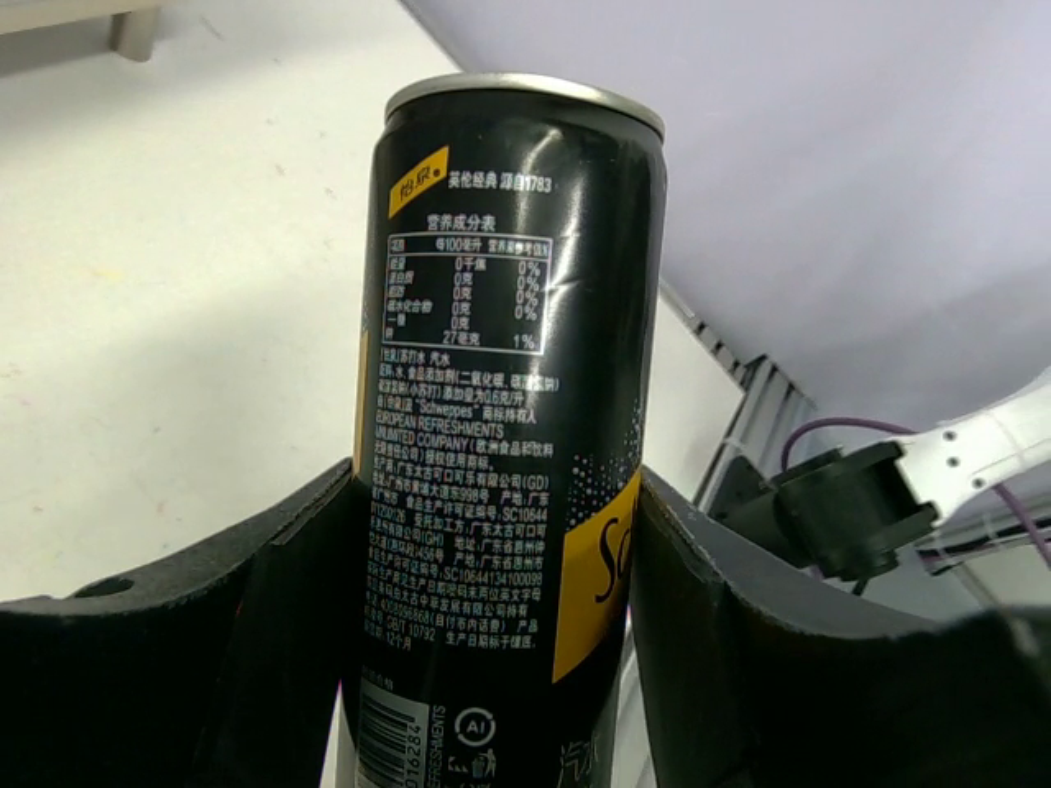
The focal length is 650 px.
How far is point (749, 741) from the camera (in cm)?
6.8
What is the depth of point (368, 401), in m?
0.112
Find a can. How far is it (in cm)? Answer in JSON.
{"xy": [516, 209], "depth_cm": 10.0}
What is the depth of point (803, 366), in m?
0.736
